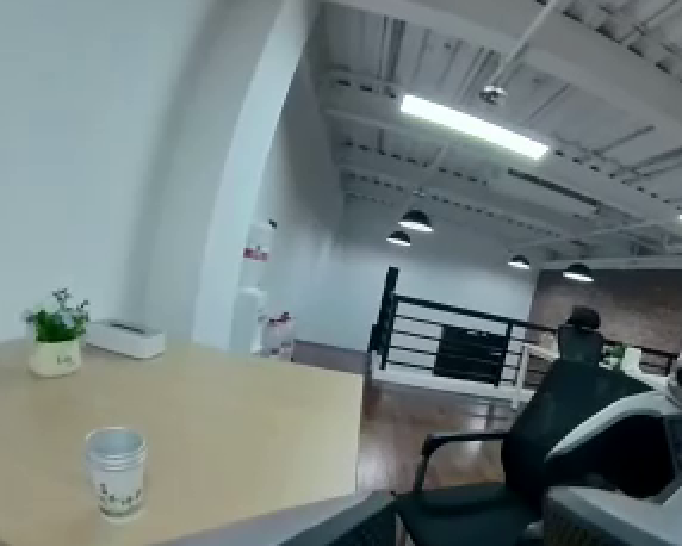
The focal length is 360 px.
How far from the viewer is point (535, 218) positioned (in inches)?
172.83

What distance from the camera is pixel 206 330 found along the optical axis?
1.72m

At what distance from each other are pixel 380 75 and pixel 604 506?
3.62 metres

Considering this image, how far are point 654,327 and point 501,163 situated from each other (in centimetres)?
305.4

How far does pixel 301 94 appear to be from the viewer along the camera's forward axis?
9.981 ft

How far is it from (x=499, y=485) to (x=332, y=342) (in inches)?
149.16

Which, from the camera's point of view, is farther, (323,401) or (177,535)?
(323,401)

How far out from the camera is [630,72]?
1602 mm

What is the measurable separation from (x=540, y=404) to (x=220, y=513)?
3.443 feet

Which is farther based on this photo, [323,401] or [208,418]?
[323,401]

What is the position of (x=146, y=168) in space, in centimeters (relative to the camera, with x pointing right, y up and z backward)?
(-77.7, 41.0, -142.6)

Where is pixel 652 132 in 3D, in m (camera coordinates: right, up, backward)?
(2.518, 1.296, -2.215)

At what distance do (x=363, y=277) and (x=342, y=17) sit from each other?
9.846ft

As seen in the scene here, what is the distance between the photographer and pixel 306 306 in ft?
15.73

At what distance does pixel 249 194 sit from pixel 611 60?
2.23 m

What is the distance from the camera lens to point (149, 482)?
0.49 m

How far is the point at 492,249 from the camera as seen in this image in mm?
4514

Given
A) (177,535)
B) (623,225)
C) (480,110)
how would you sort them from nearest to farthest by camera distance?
(177,535) → (480,110) → (623,225)

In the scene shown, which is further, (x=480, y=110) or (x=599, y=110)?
(x=480, y=110)

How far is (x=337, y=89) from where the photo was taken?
3.60 meters

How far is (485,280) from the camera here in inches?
177.50

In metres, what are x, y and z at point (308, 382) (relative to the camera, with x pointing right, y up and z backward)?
(-0.105, -0.328, -1.088)

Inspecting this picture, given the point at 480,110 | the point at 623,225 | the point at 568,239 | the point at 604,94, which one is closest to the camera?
the point at 604,94
